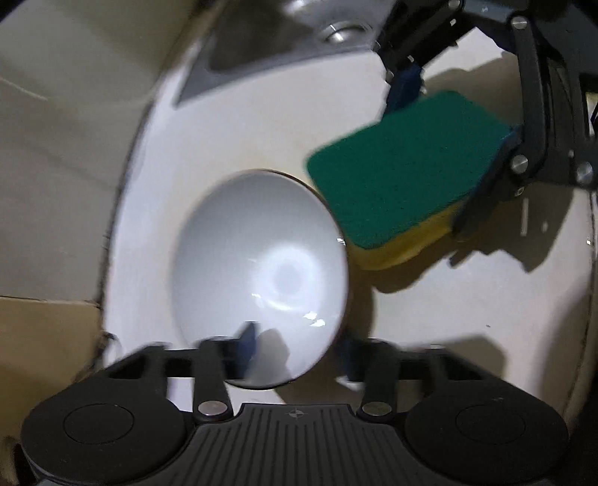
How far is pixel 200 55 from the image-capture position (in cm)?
29.6

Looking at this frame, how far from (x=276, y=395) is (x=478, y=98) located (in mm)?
255

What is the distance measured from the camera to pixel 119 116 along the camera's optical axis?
0.974 ft

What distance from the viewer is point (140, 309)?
27.3cm

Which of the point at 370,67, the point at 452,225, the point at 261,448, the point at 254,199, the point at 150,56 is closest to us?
the point at 261,448

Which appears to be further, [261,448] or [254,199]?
[254,199]

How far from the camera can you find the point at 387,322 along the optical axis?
0.156m

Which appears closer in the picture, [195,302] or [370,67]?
[195,302]

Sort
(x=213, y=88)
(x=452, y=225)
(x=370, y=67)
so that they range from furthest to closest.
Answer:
(x=213, y=88) → (x=370, y=67) → (x=452, y=225)

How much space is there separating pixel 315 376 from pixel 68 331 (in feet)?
1.078

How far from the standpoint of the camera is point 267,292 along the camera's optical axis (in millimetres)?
161

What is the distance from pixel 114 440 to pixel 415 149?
0.487 feet

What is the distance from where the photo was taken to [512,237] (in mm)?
125

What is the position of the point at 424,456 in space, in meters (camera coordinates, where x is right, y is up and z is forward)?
(0.025, -0.038, 0.040)

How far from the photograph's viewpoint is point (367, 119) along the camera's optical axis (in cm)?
17.5

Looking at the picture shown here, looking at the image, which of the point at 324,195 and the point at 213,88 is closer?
the point at 324,195

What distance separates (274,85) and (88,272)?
0.324m

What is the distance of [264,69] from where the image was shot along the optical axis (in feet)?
0.756

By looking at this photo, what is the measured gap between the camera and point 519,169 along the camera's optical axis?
3.04 inches

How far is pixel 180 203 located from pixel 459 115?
24.7 cm

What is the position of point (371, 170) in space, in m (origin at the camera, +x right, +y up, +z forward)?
(0.035, 0.042, 0.120)

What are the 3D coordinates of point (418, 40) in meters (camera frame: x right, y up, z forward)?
(0.067, 0.121, 0.105)

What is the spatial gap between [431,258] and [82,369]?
0.431 meters
